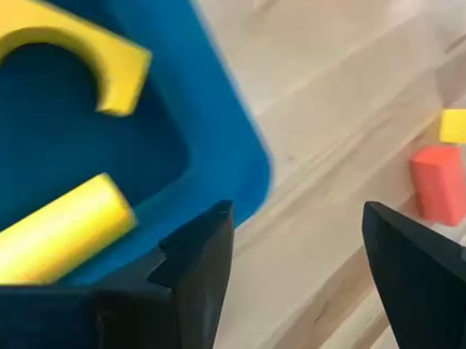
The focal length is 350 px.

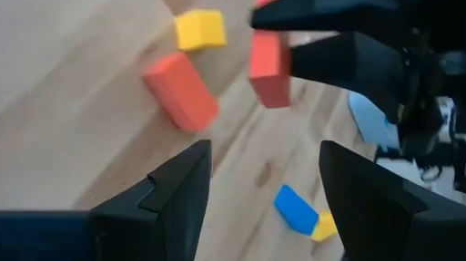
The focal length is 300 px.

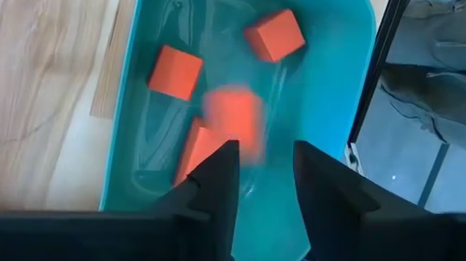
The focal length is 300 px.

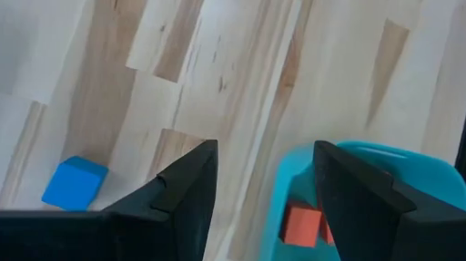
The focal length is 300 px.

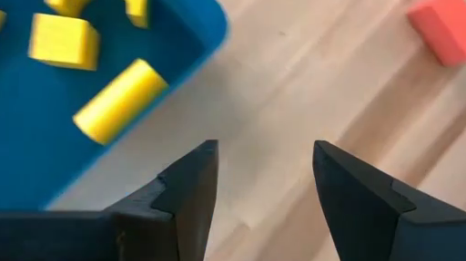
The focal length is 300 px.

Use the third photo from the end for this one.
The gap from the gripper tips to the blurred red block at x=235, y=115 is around 14.0 cm.
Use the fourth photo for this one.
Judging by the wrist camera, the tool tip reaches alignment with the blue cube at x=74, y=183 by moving down.
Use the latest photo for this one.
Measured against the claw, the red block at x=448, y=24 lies right.
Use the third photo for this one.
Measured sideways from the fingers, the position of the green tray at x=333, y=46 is 5.5 cm right.
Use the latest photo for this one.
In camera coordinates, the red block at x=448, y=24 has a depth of 24.5 cm.
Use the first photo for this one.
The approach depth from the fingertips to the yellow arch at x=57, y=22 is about 4.5 cm.
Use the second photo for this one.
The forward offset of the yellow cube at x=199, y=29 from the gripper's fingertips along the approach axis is 15.8 cm.
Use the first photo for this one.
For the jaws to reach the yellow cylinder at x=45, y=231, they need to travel 10.2 cm left, 2.1 cm down and 2.5 cm forward.
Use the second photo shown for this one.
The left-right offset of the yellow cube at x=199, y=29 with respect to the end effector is 4.9 cm left.
